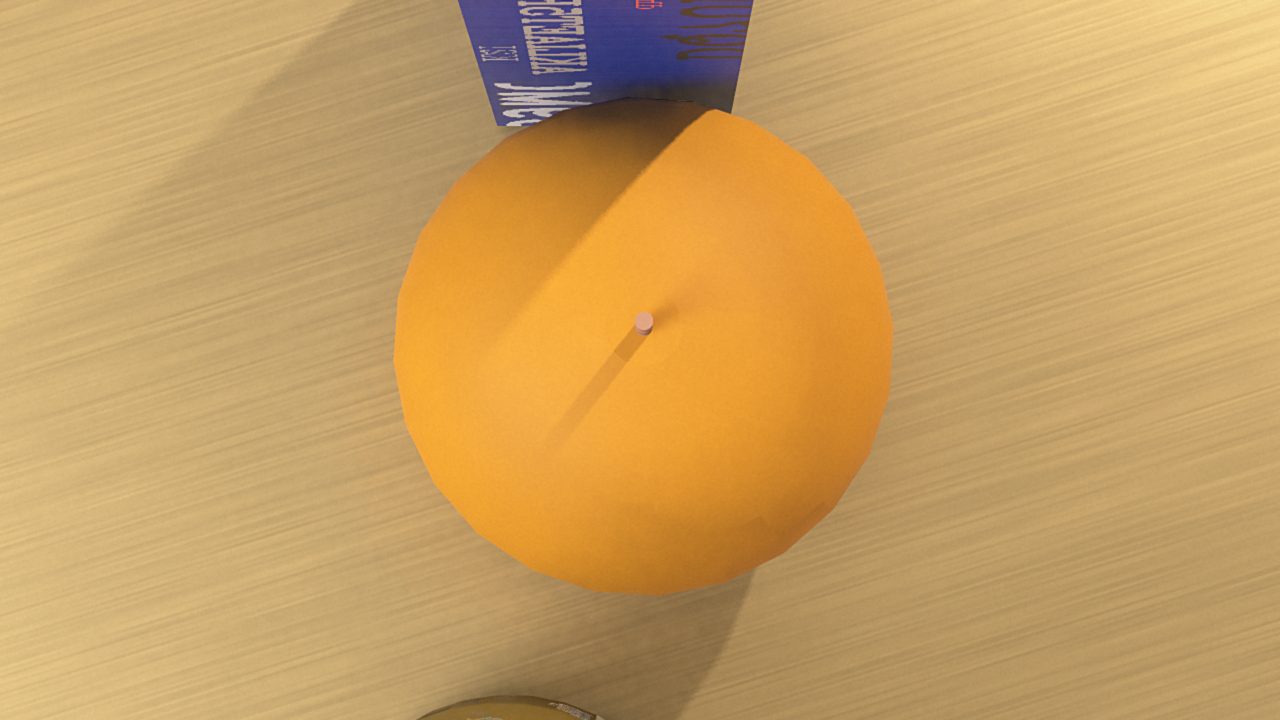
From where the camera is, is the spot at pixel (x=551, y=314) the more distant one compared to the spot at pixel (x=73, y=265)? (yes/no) No.
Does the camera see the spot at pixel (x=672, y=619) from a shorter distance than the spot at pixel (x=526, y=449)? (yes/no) No.
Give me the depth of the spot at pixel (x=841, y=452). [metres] 0.422
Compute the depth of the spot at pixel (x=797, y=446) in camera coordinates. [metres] 0.414
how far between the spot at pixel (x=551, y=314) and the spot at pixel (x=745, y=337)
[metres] 0.028
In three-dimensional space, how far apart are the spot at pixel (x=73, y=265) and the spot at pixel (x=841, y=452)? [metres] 0.138
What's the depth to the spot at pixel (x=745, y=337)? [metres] 0.407
